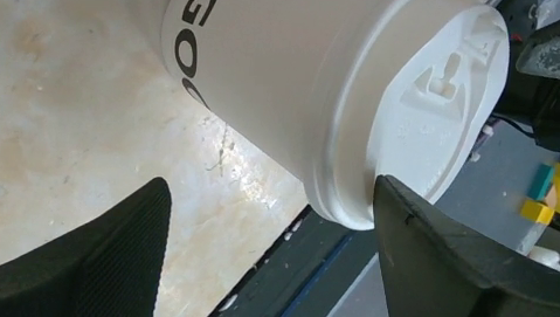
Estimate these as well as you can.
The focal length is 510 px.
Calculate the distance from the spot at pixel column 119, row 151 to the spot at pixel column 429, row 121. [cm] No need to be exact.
14cm

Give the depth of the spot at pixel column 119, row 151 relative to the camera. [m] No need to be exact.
0.23m

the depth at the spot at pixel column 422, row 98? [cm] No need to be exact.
15cm

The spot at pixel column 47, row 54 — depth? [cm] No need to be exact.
19cm

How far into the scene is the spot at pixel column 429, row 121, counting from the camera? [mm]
164mm

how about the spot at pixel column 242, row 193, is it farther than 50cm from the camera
nope

